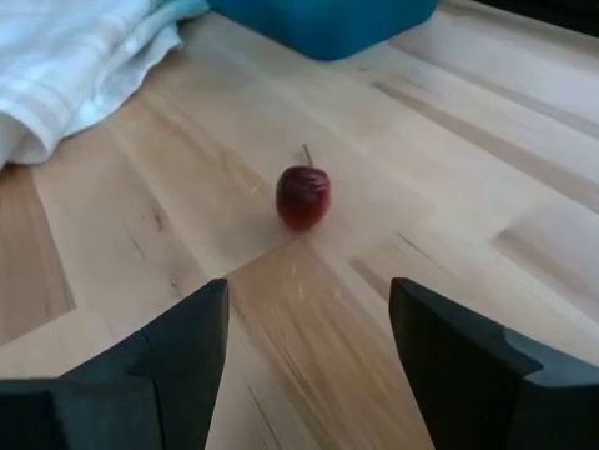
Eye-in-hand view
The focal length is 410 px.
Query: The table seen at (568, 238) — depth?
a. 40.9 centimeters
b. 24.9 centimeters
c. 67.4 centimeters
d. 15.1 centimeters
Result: d.
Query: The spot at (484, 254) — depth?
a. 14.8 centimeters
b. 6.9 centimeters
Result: a.
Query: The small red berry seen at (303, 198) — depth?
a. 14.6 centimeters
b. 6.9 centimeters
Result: a.
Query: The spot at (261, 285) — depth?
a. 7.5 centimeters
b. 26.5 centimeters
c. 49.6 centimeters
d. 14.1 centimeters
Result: d.
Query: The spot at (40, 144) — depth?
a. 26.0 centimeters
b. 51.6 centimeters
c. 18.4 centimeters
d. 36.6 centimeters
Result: c.
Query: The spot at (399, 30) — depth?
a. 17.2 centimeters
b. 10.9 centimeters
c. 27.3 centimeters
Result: c.
